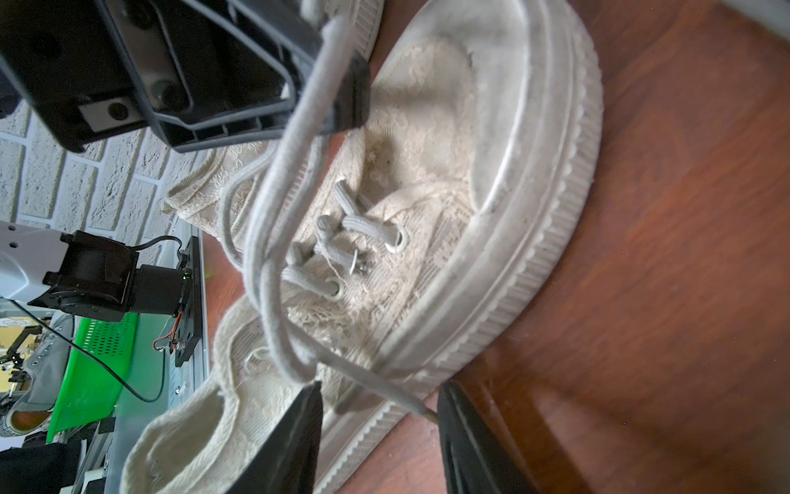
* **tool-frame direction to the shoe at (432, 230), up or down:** Up
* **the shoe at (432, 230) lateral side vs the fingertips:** Right
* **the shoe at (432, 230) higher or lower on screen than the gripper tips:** Higher
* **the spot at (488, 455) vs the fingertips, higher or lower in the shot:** Lower
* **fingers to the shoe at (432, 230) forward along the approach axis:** 0.013 m
